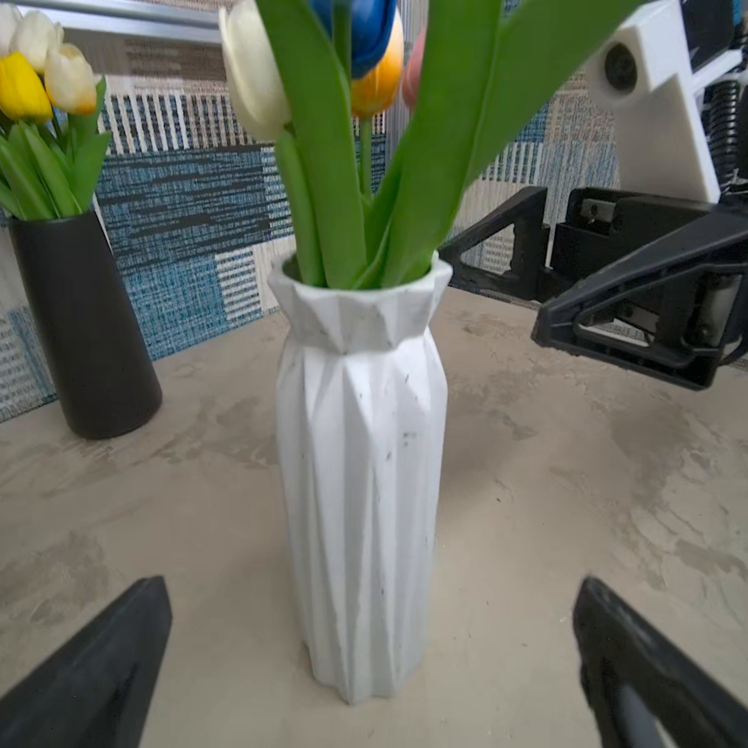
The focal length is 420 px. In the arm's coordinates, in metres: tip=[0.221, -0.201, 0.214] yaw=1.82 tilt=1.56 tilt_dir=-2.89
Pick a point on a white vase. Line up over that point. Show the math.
White vase: at (363, 388)
Where the gripper would land: below the image
Error right in the image ≈ 0.001 m
Error up in the image ≈ 0.079 m
Image right, in the arm's axes = (cos(yaw), sin(yaw)) = (cos(1.82), sin(1.82)) = (-0.247, 0.969)
Image up, in the arm's axes = (-sin(yaw), cos(yaw)) = (-0.969, -0.247)
Move = error right × image right + error up × image up = 0.001 × (-0.247, 0.969) + 0.079 × (-0.969, -0.247) = (-0.077, -0.019) m
Goal = tip + move = (0.221, -0.201) + (-0.077, -0.019) = (0.144, -0.220) m
Distance to move = √((-0.077)² + (-0.019)²) = 0.079 m
Lined up before the move (within 0.02 m)? 0.079 ≥ 0.02, so no
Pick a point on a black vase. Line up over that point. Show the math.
Black vase: at (101, 367)
Where the gripper would land: below the image
Error right in the image ≈ -0.266 m
Error up in the image ≈ 0.317 m
Image right, in the arm's axes = (cos(yaw), sin(yaw)) = (cos(1.82), sin(1.82)) = (-0.247, 0.969)
Image up, in the arm's axes = (-sin(yaw), cos(yaw)) = (-0.969, -0.247)
Move = error right × image right + error up × image up = -0.266 × (-0.247, 0.969) + 0.317 × (-0.969, -0.247) = (-0.241, -0.336) m
Goal = tip + move = (0.221, -0.201) + (-0.241, -0.336) = (-0.020, -0.537) m
Distance to move = √((-0.241)² + (-0.336)²) = 0.413 m
Lined up before the move (within 0.02 m)? 0.413 ≥ 0.02, so no
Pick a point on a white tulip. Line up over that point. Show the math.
White tulip: at (38, 35)
Where the gripper would land: below the image
Error right in the image ≈ -0.246 m
Error up in the image ≈ 0.339 m
Image right, in the arm's axes = (cos(yaw), sin(yaw)) = (cos(1.82), sin(1.82)) = (-0.247, 0.969)
Image up, in the arm's axes = (-sin(yaw), cos(yaw)) = (-0.969, -0.247)
Move = error right × image right + error up × image up = -0.246 × (-0.247, 0.969) + 0.339 × (-0.969, -0.247) = (-0.268, -0.322) m
Goal = tip + move = (0.221, -0.201) + (-0.268, -0.322) = (-0.047, -0.523) m
Distance to move = √((-0.268)² + (-0.322)²) = 0.419 m
Lined up before the move (within 0.02 m)? 0.419 ≥ 0.02, so no
